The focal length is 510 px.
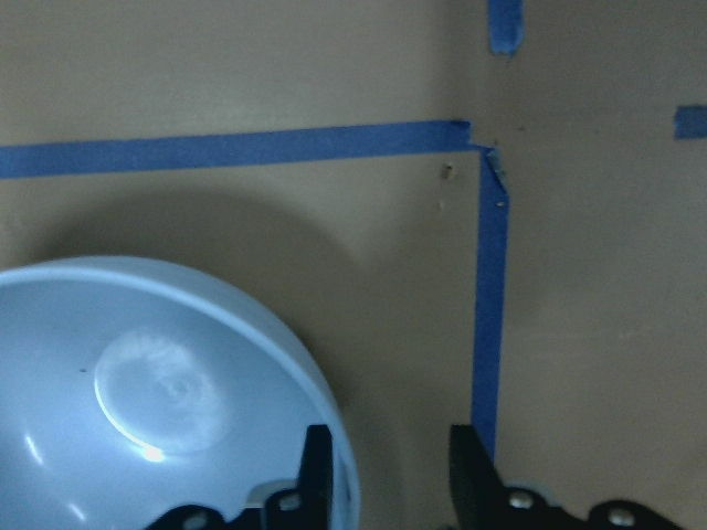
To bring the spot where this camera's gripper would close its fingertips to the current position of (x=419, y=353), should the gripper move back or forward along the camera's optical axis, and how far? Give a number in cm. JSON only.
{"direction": "forward", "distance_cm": 2.7}

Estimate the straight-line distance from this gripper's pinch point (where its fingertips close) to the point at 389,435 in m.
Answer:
0.040

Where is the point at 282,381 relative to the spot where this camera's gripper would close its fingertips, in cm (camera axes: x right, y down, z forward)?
(-3.7, -1.9, 1.2)

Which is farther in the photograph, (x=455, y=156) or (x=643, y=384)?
(x=643, y=384)

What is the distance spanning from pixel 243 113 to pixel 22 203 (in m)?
0.081

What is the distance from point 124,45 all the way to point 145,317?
0.085m

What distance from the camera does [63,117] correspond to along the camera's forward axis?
160 millimetres

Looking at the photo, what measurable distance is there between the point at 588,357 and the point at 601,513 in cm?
9.2

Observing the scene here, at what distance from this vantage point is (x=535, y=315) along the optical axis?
18.4 cm

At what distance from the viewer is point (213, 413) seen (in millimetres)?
186

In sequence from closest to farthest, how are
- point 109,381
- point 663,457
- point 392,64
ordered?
1. point 392,64
2. point 109,381
3. point 663,457

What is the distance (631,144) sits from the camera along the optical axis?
0.164 meters

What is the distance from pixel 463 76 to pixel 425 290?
7.1cm

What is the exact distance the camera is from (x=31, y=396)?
0.176 metres

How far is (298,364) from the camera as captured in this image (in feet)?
0.478

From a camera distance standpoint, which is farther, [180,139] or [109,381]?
[109,381]

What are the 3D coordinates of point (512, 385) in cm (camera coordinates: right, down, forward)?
(5.8, 4.6, 19.3)

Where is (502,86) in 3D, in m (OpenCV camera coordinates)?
(0.044, -0.055, 0.158)

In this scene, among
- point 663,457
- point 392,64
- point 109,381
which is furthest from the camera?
point 663,457

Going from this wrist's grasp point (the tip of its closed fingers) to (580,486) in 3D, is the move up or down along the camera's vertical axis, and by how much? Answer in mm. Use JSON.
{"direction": "down", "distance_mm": 33}

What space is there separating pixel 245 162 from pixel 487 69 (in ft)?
0.266

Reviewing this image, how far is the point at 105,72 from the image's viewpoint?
0.155m

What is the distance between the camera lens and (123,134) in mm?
162

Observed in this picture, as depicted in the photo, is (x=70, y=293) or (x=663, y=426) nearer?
(x=70, y=293)

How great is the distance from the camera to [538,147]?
0.539 feet

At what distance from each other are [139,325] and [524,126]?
14.2 cm

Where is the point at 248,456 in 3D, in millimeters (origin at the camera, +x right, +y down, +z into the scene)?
(-40, 70, 186)
